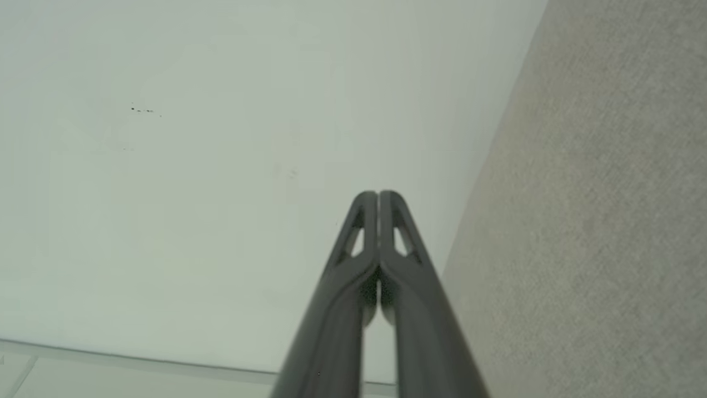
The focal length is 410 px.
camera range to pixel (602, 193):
8.5 inches
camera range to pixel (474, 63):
21.9 inches
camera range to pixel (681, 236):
6.4 inches
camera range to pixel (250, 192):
29.1 inches
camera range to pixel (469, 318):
15.7 inches
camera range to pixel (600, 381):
8.0 inches
